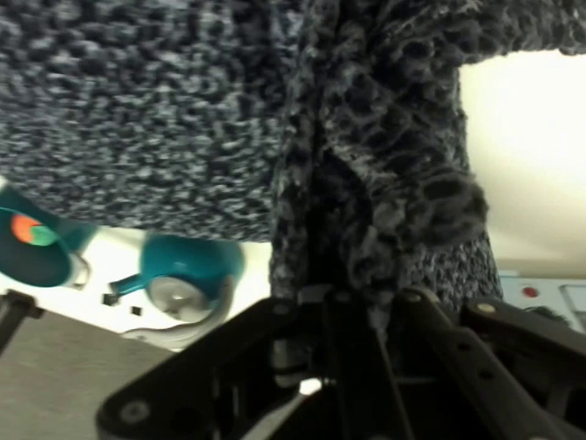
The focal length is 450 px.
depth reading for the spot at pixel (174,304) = 464 millimeters
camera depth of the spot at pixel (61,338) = 1093 millimeters
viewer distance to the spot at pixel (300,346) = 121 millimeters
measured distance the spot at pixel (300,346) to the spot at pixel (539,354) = 57 millimeters
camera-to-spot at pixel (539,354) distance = 109 millimeters
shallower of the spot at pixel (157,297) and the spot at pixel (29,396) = the spot at pixel (157,297)
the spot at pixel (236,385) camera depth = 103 millimeters
